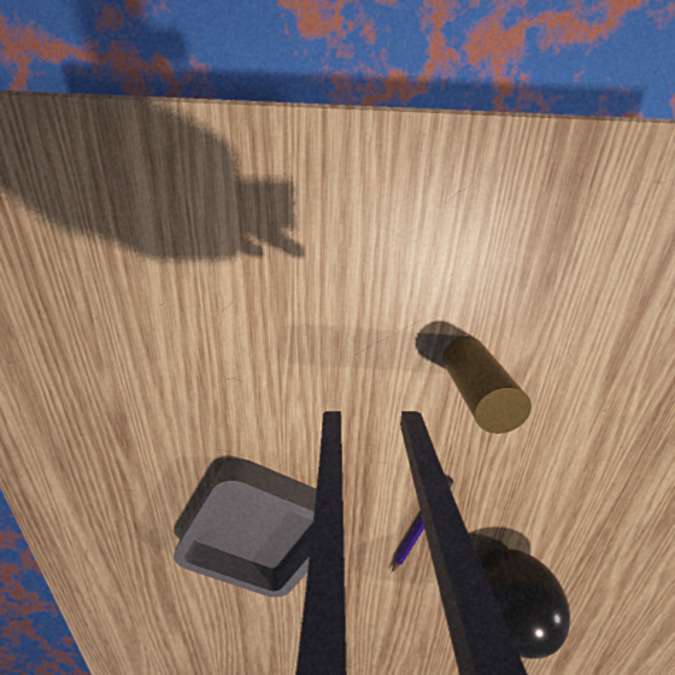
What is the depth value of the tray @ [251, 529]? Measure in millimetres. 281
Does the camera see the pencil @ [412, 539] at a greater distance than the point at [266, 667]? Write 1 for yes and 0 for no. 0
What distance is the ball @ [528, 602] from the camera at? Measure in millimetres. 245
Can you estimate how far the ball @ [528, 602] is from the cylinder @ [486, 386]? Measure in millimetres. 183
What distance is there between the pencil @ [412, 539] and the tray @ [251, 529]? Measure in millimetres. 127
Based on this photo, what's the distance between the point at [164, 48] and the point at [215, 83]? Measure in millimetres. 106
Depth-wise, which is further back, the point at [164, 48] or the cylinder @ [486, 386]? point at [164, 48]
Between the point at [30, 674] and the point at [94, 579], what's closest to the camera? point at [94, 579]
